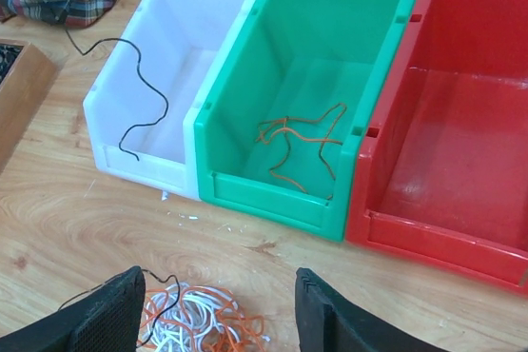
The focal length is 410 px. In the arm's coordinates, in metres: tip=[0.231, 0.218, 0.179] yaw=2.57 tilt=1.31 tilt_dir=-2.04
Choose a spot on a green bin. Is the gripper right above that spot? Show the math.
Green bin: pixel (309, 61)
Where the gripper would land: (310, 344)
Gap right in the image ≈ 0.019 m
Gap up in the image ≈ 0.253 m
Image right, in the arm's axes = (cos(yaw), sin(yaw)) = (cos(2.57), sin(2.57)) = (-0.841, 0.541)
Image up, in the arm's axes = (-sin(yaw), cos(yaw)) = (-0.541, -0.841)
Move = gap right × image right + gap up × image up = 0.019 × (-0.841, 0.541) + 0.253 × (-0.541, -0.841) = (-0.153, -0.202) m
Target = tip + move = (0.231, 0.218) + (-0.153, -0.202) = (0.078, 0.016) m
Distance to move = √((-0.153)² + (-0.202)²) = 0.253 m
Lined up (within 0.02 m)? 0.253 ≥ 0.02, so no
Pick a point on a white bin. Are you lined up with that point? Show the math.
White bin: pixel (183, 30)
Where the gripper would land: (310, 344)
Gap right in the image ≈ -0.103 m
Gap up in the image ≈ 0.312 m
Image right, in the arm's axes = (cos(yaw), sin(yaw)) = (cos(2.57), sin(2.57)) = (-0.841, 0.541)
Image up, in the arm's axes = (-sin(yaw), cos(yaw)) = (-0.541, -0.841)
Move = gap right × image right + gap up × image up = -0.103 × (-0.841, 0.541) + 0.312 × (-0.541, -0.841) = (-0.082, -0.318) m
Target = tip + move = (0.231, 0.218) + (-0.082, -0.318) = (0.149, -0.100) m
Distance to move = √((-0.082)² + (-0.318)²) = 0.328 m
Lined up (within 0.02 m)? 0.328 ≥ 0.02, so no
